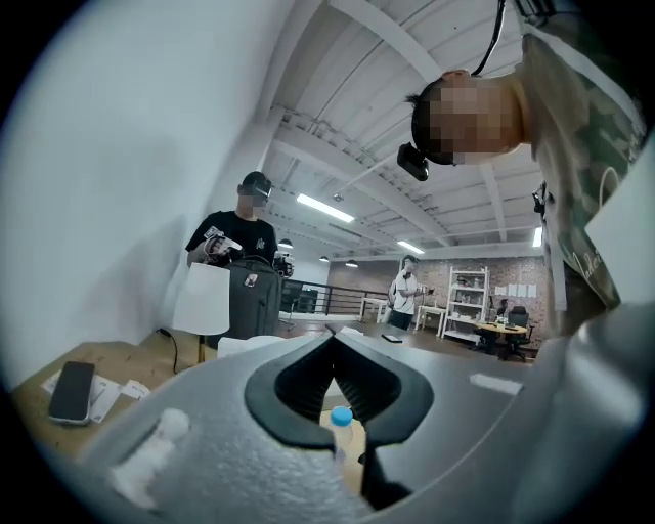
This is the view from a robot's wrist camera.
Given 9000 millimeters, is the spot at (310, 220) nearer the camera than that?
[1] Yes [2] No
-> 1
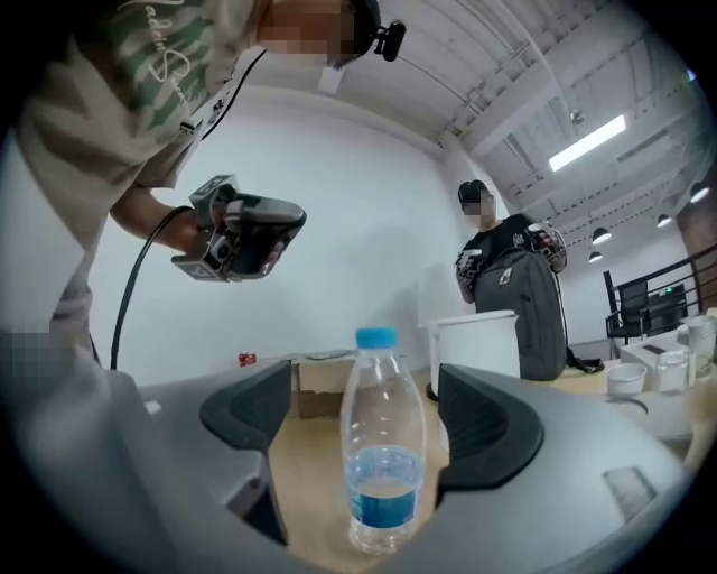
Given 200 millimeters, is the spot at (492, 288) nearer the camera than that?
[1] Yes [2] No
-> 2
